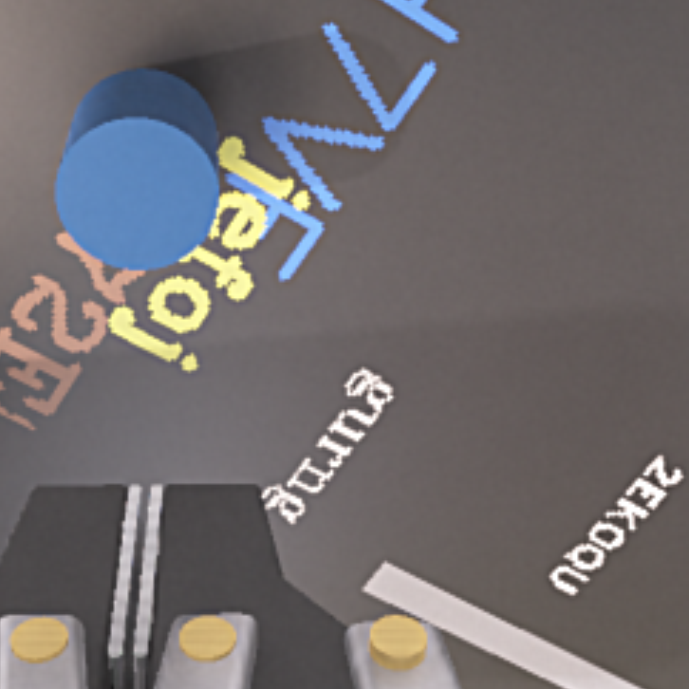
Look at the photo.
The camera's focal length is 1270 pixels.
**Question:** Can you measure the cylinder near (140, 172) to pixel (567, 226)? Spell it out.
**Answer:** three inches

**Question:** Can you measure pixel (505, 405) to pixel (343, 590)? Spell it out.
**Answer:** two inches

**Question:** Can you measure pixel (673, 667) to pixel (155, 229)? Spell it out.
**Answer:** six inches

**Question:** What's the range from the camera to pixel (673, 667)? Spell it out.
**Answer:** eleven inches

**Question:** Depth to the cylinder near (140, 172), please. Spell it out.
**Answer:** eight inches

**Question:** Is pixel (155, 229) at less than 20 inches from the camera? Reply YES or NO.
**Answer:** YES

